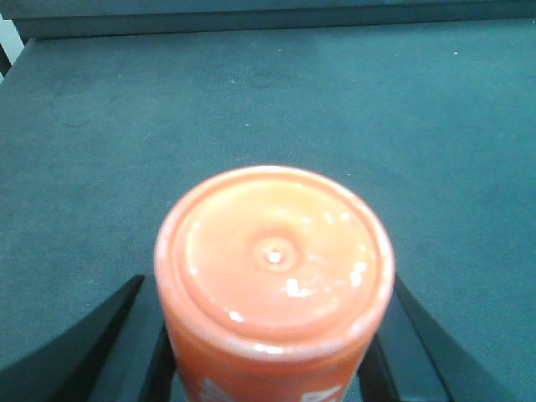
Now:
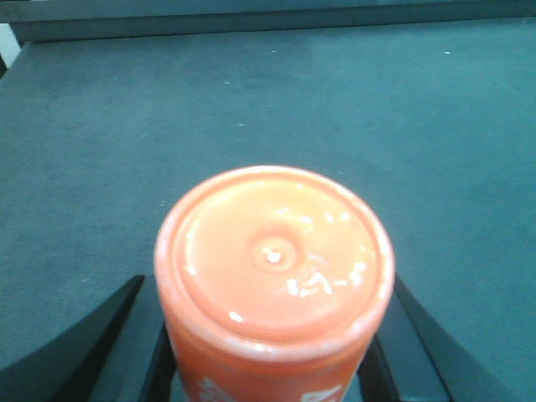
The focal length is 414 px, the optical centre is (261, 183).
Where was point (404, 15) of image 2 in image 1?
[412, 15]
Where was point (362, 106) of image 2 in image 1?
[369, 107]
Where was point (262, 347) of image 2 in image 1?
moved
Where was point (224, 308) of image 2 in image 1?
moved
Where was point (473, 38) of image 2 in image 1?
[482, 38]
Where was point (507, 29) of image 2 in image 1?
[516, 30]
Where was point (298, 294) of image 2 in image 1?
moved
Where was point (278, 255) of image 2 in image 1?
moved
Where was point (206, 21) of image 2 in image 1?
[211, 19]
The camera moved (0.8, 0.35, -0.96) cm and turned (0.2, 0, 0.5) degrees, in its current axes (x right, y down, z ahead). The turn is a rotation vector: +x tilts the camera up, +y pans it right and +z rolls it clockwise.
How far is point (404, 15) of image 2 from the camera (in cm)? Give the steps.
Same point in image 1: (412, 15)
Lens distortion: small
With the camera's turn undone = (412, 15) rotated by (-0.2, 0, -0.5) degrees = (410, 15)
Parallax in x = 410 - 404 = 6 px, too small to triangulate
Depth: about 83.3 cm
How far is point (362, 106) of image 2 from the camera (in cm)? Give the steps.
Same point in image 1: (369, 107)
Lens distortion: small
With the camera's turn undone = (369, 107) rotated by (-0.2, 0, -0.5) degrees = (368, 108)
Parallax in x = 368 - 362 = 6 px, too small to triangulate
Depth: about 67.0 cm
